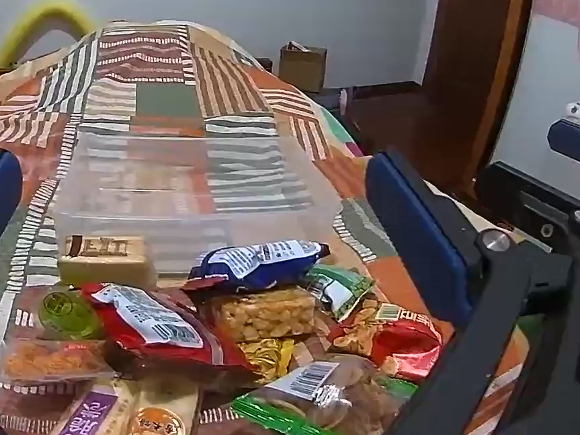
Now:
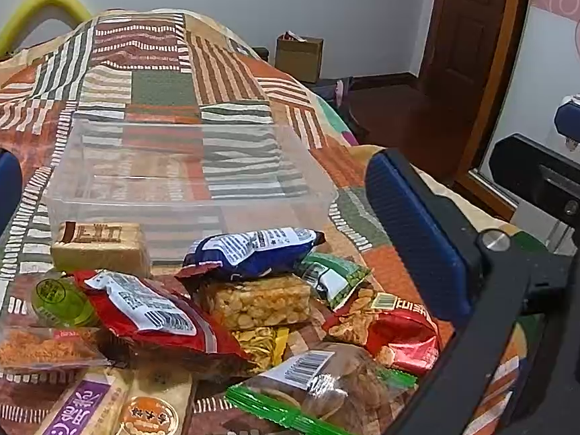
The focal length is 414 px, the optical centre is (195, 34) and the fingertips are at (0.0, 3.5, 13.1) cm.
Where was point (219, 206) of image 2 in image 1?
[224, 219]
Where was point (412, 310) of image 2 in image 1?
[416, 320]
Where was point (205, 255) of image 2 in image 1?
[211, 268]
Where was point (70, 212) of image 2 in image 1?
[77, 225]
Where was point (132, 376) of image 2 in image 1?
[139, 387]
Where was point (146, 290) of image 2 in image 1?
[153, 303]
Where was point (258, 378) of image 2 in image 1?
[264, 389]
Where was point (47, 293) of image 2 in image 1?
[54, 306]
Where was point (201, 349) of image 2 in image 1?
[208, 361]
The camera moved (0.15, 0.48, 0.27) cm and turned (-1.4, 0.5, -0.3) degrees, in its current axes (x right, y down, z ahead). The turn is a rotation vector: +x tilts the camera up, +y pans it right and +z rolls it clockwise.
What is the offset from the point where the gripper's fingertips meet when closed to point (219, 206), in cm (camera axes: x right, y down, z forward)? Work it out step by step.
Same point in image 1: (224, 219)
Lens distortion: too large to triangulate
Estimated depth ≈ 32.9 cm
Right of the camera ≈ 2.1 cm
Down from the camera ≈ 14.6 cm
Offset = (right, down, depth) - fingertips = (2.1, 14.6, 32.9) - (0.0, 3.5, 13.1) = (2.1, 11.1, 19.8) cm
Between the fingers? no
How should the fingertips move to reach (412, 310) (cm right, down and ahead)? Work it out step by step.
Same point in image 1: (416, 320)
Lens distortion: too large to triangulate
Estimated depth ≈ 22.1 cm
Right of the camera ≈ 16.0 cm
Down from the camera ≈ 20.2 cm
Offset = (right, down, depth) - fingertips = (16.0, 20.2, 22.1) - (0.0, 3.5, 13.1) = (16.0, 16.7, 9.0) cm
Between the fingers? no
